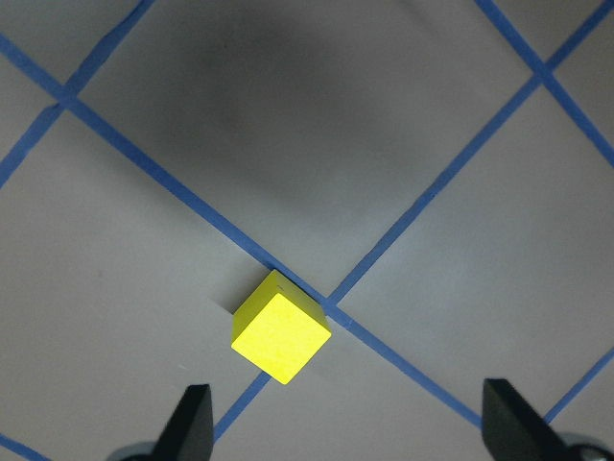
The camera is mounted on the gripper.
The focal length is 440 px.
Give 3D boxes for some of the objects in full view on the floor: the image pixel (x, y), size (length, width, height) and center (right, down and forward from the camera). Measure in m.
1. yellow cube: [279, 327], [0.053, 0.052, 0.052], [-0.020, 0.064, 0.320] m

